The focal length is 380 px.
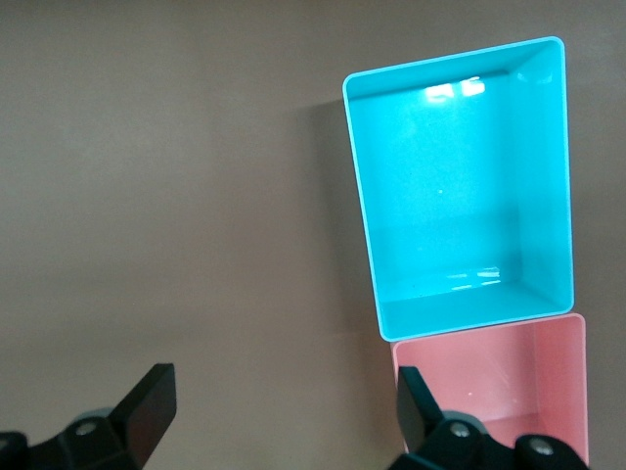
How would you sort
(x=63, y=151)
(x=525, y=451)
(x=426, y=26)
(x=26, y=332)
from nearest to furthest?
(x=525, y=451) → (x=426, y=26) → (x=63, y=151) → (x=26, y=332)

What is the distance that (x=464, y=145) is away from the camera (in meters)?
0.523

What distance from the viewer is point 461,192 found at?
536mm

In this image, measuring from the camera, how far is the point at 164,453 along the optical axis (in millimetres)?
625

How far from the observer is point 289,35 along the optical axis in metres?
0.494

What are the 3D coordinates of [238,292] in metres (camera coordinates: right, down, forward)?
(-0.115, 0.083, 0.566)

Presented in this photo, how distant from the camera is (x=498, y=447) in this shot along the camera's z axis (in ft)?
0.343

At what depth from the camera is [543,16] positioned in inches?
19.19

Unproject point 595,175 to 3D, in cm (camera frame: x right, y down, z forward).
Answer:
(39.5, -8.6, 52.8)

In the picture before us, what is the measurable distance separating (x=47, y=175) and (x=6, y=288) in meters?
0.189

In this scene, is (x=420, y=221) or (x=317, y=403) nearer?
(x=420, y=221)

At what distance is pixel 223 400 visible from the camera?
1.980 feet

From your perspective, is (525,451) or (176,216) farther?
(176,216)

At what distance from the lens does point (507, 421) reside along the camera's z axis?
0.609 metres

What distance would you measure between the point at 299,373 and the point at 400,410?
0.479 metres

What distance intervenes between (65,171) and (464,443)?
603 millimetres

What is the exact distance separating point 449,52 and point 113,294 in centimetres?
58.8
